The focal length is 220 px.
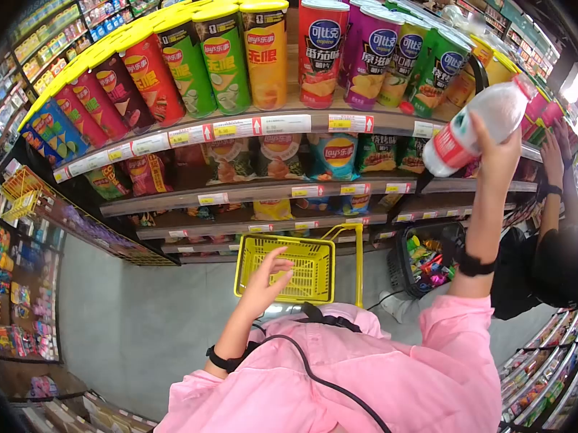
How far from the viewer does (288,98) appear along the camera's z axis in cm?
39.1

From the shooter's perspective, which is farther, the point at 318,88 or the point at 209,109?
the point at 209,109

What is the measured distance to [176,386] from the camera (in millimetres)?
280

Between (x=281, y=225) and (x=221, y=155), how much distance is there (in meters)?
0.424

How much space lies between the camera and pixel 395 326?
3.648 feet

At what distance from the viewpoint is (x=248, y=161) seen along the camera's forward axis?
59.6 cm

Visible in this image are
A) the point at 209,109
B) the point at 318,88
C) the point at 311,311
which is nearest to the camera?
the point at 318,88

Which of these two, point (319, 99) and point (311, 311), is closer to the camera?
point (319, 99)

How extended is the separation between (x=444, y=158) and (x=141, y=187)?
30.54 inches

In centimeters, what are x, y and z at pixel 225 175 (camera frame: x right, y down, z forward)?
(-17.1, -11.3, 58.3)

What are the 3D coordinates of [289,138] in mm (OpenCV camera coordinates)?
(1, -198, 546)

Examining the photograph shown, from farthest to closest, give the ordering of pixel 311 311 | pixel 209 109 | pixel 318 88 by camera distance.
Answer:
pixel 311 311, pixel 209 109, pixel 318 88

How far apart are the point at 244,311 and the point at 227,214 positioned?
0.593 m

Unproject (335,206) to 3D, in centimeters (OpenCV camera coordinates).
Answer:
(18.5, -4.1, 88.2)

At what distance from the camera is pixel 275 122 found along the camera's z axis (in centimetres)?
39.9

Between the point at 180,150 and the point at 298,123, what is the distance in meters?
0.418

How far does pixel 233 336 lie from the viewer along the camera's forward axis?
1.102ft

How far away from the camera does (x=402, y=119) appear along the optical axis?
543 millimetres

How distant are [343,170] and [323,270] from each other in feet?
1.928

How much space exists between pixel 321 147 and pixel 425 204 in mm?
649

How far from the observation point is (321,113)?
0.420 metres

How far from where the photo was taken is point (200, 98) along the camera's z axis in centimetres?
36.4

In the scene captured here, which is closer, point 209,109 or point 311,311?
point 209,109
